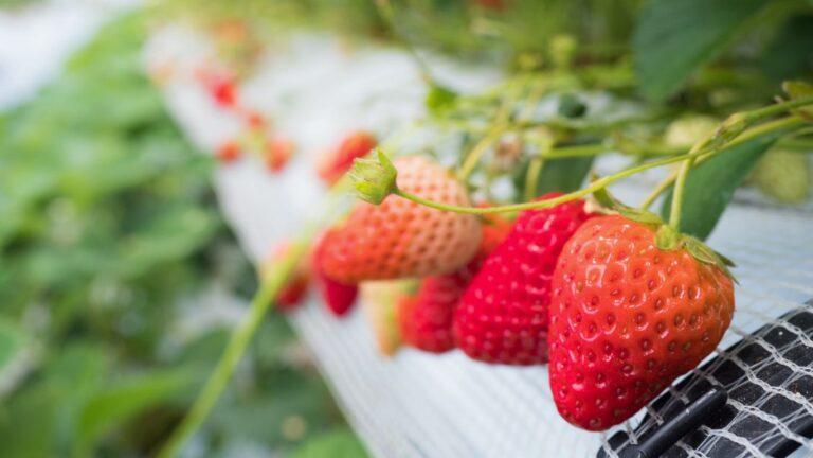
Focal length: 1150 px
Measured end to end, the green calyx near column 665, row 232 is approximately 3.4 cm.
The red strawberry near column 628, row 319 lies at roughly 23.2 cm from the camera.
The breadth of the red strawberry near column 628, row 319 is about 3.4 cm.
